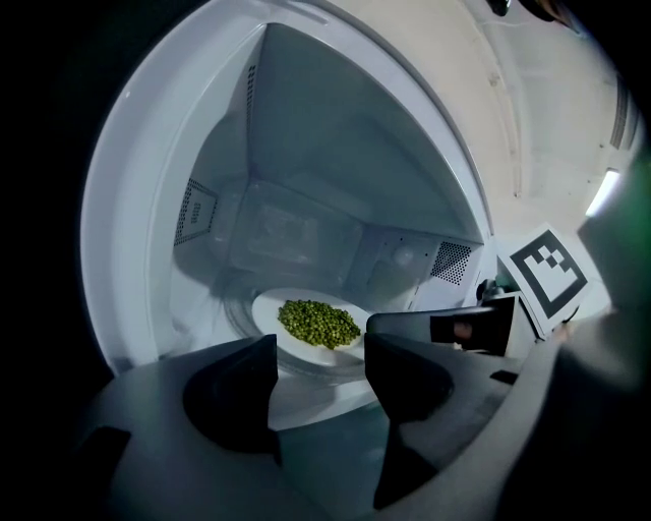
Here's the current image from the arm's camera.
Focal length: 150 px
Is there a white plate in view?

yes

